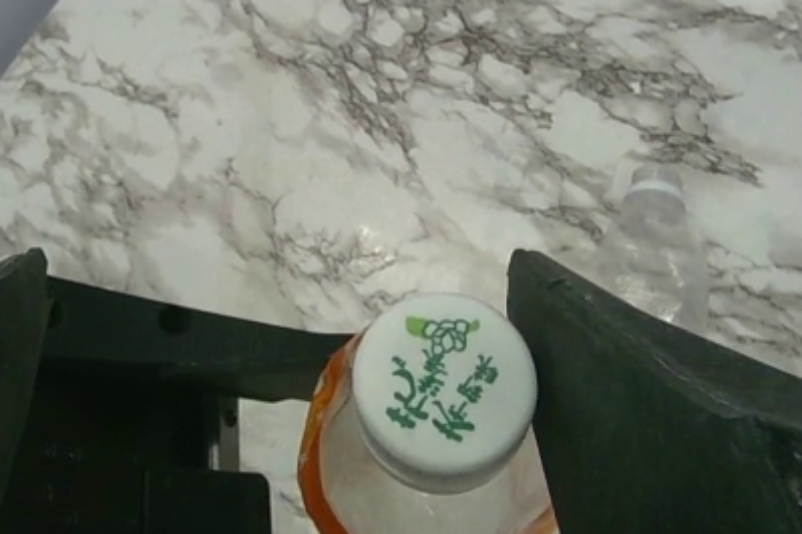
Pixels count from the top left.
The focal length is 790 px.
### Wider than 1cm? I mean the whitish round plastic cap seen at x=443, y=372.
Yes.

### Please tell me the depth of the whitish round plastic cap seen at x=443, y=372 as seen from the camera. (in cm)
12.4cm.

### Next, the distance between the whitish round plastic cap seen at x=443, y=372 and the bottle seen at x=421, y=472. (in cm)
1.6cm.

